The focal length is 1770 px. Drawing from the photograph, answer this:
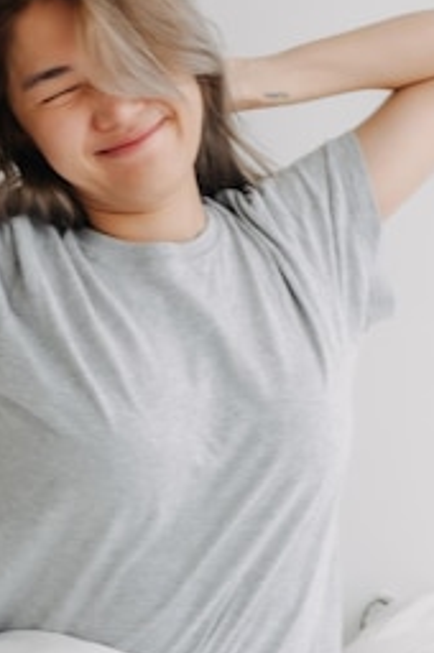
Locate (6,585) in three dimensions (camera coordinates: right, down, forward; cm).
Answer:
(-19, 23, 160)

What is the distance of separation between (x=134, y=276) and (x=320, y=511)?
27 cm

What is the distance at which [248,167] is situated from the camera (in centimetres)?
179

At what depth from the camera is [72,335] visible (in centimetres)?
156

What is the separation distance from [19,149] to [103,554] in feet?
1.29

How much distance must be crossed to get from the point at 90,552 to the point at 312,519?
0.68 feet

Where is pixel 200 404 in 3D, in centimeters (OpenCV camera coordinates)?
(-1, 7, 158)

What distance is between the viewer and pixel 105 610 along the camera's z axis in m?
1.58

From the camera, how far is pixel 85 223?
1.69 meters

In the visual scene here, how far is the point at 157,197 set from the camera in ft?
5.25

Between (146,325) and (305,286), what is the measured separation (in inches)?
6.4

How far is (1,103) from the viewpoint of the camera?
5.38 feet

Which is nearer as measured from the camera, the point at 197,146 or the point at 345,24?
the point at 197,146

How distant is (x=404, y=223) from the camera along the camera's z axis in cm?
214

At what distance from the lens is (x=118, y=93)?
1528 mm

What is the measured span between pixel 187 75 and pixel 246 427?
0.32 metres

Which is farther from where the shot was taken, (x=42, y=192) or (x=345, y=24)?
(x=345, y=24)

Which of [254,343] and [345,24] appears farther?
[345,24]

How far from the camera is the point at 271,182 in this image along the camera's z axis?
1.75 metres

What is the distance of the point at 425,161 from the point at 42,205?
39cm

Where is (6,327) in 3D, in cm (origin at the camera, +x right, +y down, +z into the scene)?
(-19, 0, 156)
